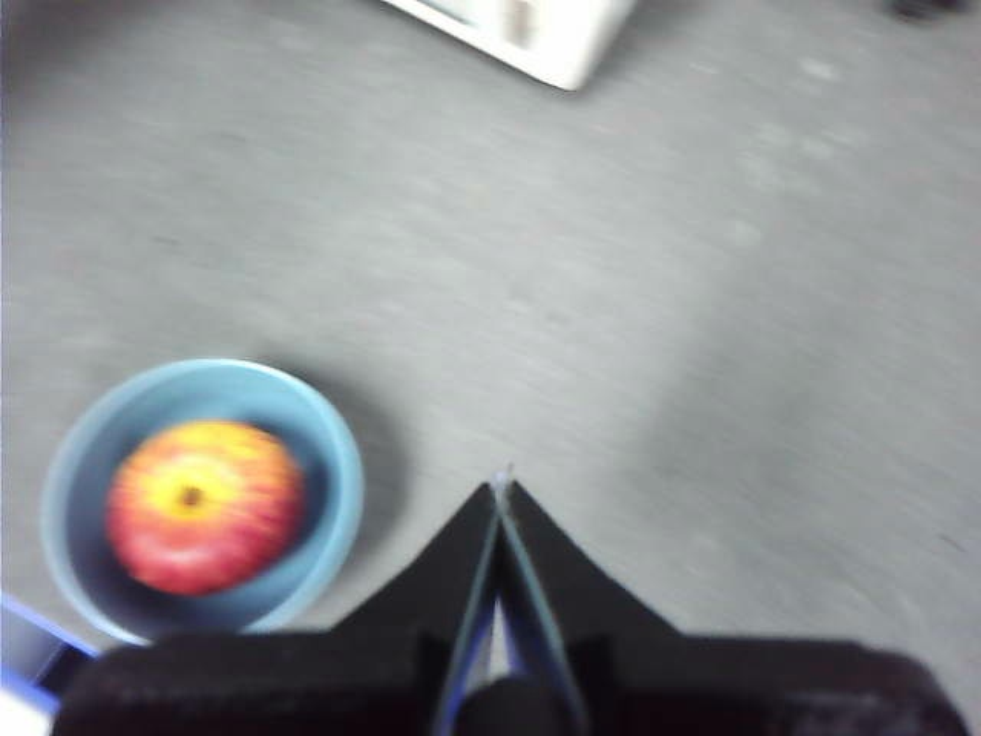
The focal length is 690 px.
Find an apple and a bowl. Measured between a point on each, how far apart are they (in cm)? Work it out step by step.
Apple: at (206, 499), depth: about 28.2 cm
Bowl: at (172, 394), depth: about 32.0 cm
Gap in the image plane: about 5.2 cm
Depth gap = 32.0 - 28.2 = 3.8 cm
Distance = sqrt(gap in the image plane^2 + depth gap^2) = sqrt(5.2^2 + 3.8^2) = 6.4 cm
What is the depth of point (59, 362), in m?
0.35
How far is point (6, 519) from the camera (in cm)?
32.8
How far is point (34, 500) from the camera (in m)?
0.33
